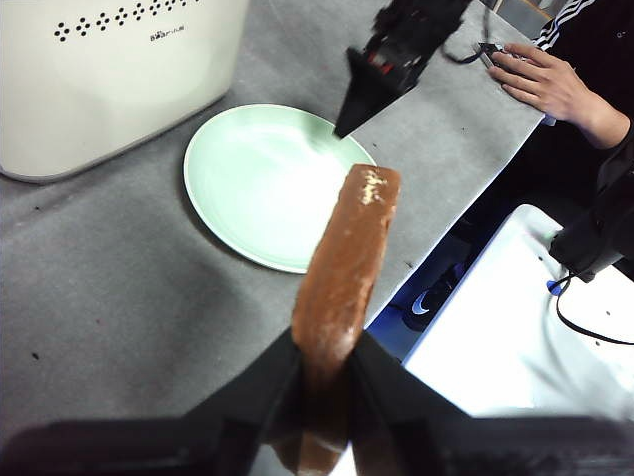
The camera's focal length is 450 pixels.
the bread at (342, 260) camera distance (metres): 0.11
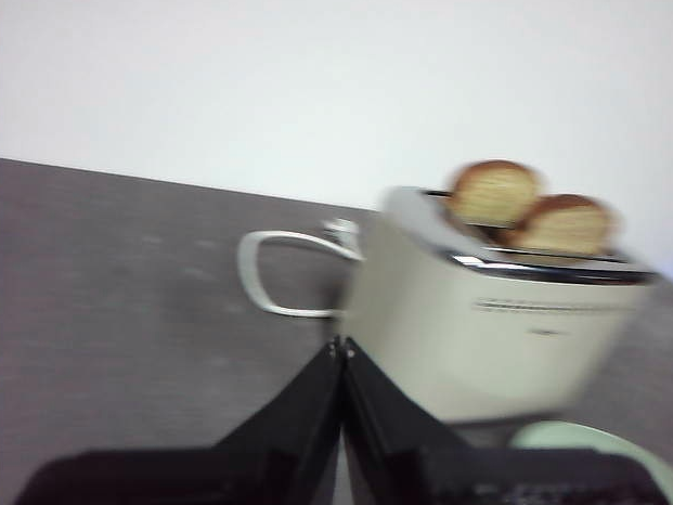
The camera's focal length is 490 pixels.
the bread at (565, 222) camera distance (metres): 0.39
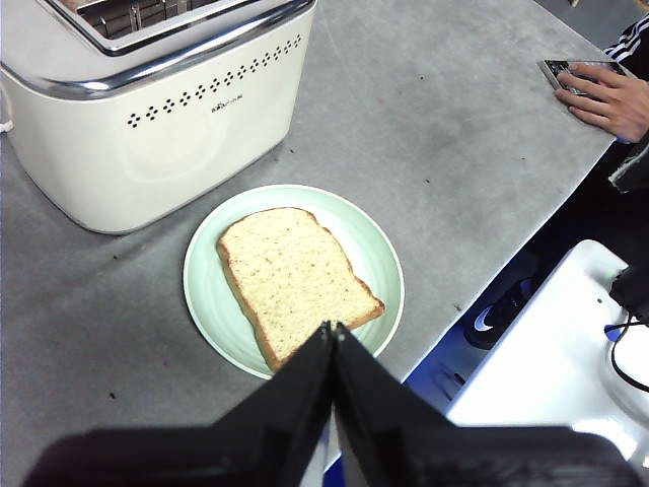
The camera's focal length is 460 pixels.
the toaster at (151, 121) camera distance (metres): 0.32
